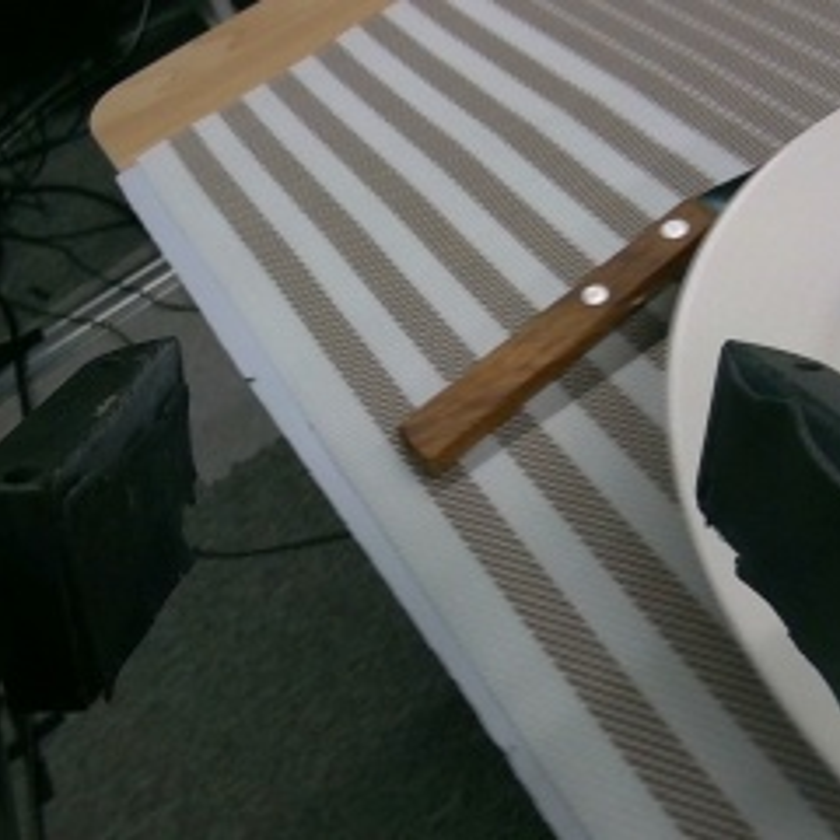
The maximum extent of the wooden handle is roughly 3.8 inches.
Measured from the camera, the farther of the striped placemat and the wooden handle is the striped placemat.
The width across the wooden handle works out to 0.6 inches.
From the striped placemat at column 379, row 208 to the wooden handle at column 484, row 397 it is 3.6 inches.
